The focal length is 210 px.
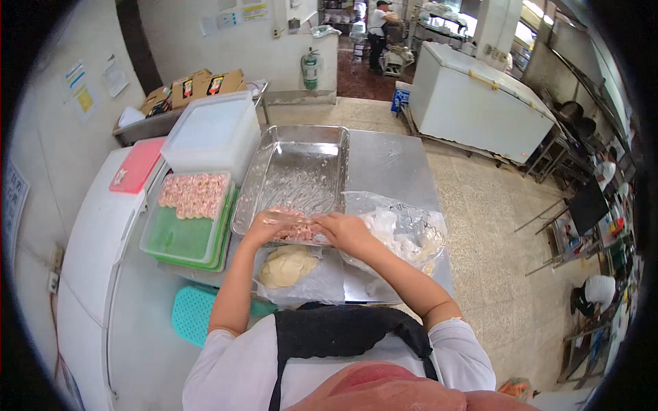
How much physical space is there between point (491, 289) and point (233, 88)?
7.670 feet

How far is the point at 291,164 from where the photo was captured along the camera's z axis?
0.782 m

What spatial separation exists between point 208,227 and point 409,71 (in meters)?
4.096

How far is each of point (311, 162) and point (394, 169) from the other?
31.8 centimetres

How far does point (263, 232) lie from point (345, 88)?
10.147 feet

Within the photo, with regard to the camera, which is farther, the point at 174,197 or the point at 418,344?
the point at 174,197

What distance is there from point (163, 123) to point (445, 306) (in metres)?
1.370

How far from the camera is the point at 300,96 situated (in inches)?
87.40

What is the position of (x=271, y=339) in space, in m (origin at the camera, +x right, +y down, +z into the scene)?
(-0.078, 0.183, 0.244)

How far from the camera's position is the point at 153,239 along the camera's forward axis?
0.514 meters

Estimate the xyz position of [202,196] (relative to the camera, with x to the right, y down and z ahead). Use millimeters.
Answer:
(-381, -34, 562)

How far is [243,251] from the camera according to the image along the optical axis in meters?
0.411

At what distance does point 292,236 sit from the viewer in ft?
1.931

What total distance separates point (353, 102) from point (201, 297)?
259.0 cm

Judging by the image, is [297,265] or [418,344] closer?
[418,344]

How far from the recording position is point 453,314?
1.050 ft

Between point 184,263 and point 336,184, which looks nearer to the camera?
point 184,263

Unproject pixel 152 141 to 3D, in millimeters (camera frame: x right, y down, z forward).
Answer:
(-1056, -399, 895)

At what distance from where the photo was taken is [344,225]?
40.1cm

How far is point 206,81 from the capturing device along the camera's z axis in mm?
827

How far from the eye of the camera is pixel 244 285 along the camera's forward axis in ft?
1.265
